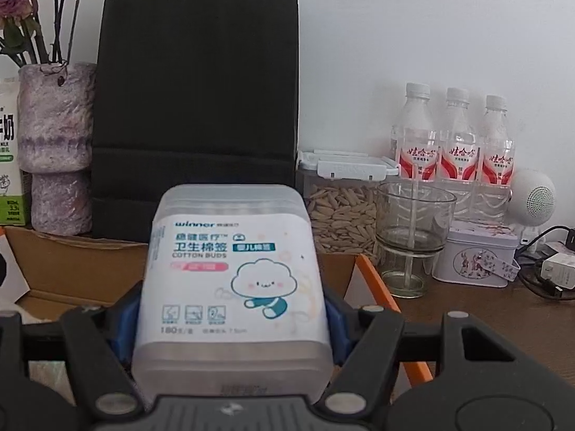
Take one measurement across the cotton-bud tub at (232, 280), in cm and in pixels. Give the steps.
Real size ≈ 5.5 cm
Edges: (141, 291), (323, 294)
Size in the image = √((323 - 141)² + (294 - 291)²) = 182 px
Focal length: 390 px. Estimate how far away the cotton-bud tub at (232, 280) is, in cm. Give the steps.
Distance = focal length × real size / size in the image = 390 × 5.5 / 182 = 11.8 cm
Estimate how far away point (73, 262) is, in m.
0.323
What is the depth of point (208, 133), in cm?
43.5
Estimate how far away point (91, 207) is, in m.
0.481
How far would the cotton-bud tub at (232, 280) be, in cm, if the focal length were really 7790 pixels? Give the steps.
Distance = focal length × real size / size in the image = 7790 × 5.5 / 182 = 235.4 cm
